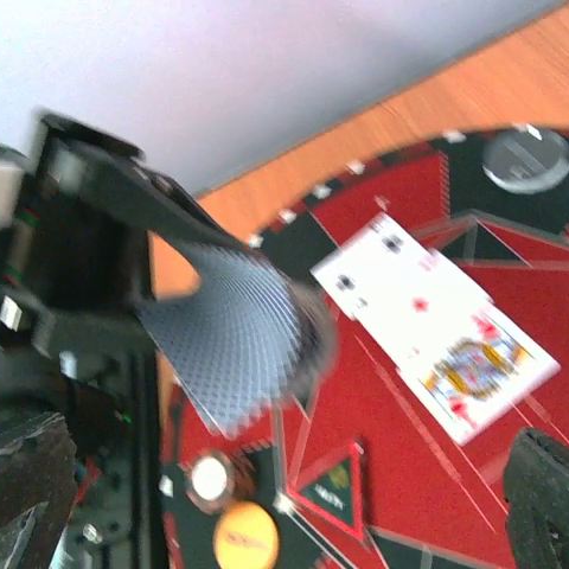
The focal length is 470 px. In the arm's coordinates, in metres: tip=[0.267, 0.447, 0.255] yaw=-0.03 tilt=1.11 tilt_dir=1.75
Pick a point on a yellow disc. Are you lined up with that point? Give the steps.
Yellow disc: pixel (245, 538)
Spot straight below the gripper: (450, 536)
Gap right in the image ≈ -0.139 m
Gap up in the image ≈ 0.003 m
Image right, in the arm's axes = (cos(yaw), sin(yaw)) = (cos(-0.03), sin(-0.03)) = (1.000, -0.030)
Image up, in the arm's axes = (-sin(yaw), cos(yaw)) = (0.030, 1.000)
Move = gap right · image right + gap up · image up = -0.139 · (1.000, -0.030) + 0.003 · (0.030, 1.000) = (-0.139, 0.007) m
Target = tip + move = (0.267, 0.447) + (-0.139, 0.007) = (0.128, 0.454) m
Distance to move = √((-0.139)² + 0.007²) = 0.139 m
Lined up (within 0.02 m)? 0.139 ≥ 0.02, so no
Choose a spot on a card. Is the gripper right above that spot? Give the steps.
Card: pixel (491, 364)
Spot straight below the gripper: (450, 536)
Gap right in the image ≈ 0.047 m
Gap up in the image ≈ 0.103 m
Image right, in the arm's axes = (cos(yaw), sin(yaw)) = (cos(-0.03), sin(-0.03)) = (1.000, -0.030)
Image up, in the arm's axes = (-sin(yaw), cos(yaw)) = (0.030, 1.000)
Move = gap right · image right + gap up · image up = 0.047 · (1.000, -0.030) + 0.103 · (0.030, 1.000) = (0.050, 0.102) m
Target = tip + move = (0.267, 0.447) + (0.050, 0.102) = (0.317, 0.549) m
Distance to move = √(0.050² + 0.102²) = 0.114 m
Lined up (within 0.02 m)? 0.114 ≥ 0.02, so no
